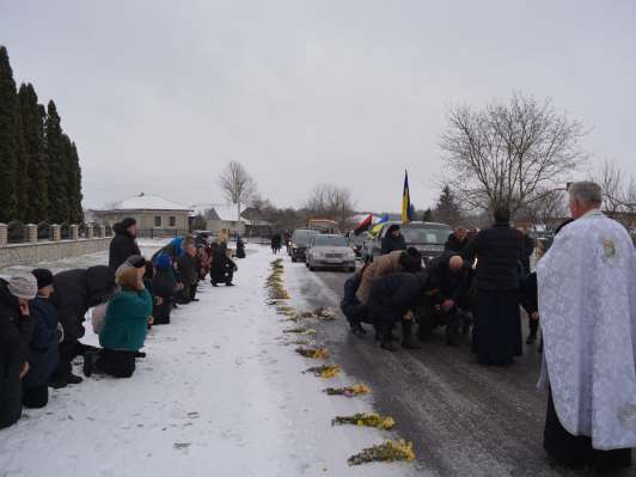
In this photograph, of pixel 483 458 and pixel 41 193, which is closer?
pixel 483 458

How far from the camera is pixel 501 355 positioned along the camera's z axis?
5761mm

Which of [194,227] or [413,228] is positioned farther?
[194,227]

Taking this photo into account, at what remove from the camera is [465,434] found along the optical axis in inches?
151

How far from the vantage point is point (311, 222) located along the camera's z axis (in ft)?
158

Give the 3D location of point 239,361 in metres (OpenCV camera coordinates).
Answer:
(-1.00, 1.58, 5.95)

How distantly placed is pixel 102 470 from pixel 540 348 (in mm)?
5783

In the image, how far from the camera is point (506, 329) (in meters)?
5.75

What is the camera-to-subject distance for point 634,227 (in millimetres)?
31021

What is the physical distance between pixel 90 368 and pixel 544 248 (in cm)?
2370

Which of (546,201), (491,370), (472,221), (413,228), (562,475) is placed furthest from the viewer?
(472,221)

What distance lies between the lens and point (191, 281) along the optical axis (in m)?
10.5

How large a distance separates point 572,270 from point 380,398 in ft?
7.75

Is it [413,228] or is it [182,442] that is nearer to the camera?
[182,442]

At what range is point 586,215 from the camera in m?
3.27

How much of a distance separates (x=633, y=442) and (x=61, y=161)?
32258mm

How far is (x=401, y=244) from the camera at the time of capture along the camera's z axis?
985 centimetres

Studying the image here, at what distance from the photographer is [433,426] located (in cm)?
401

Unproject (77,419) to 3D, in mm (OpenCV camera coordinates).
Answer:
(-2080, 1561, 4044)

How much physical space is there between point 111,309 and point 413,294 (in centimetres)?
392

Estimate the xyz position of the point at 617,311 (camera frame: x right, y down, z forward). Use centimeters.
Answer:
(200, 49, 303)

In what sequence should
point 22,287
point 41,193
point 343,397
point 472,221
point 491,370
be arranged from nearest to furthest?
1. point 22,287
2. point 343,397
3. point 491,370
4. point 41,193
5. point 472,221

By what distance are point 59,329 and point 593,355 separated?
451 centimetres
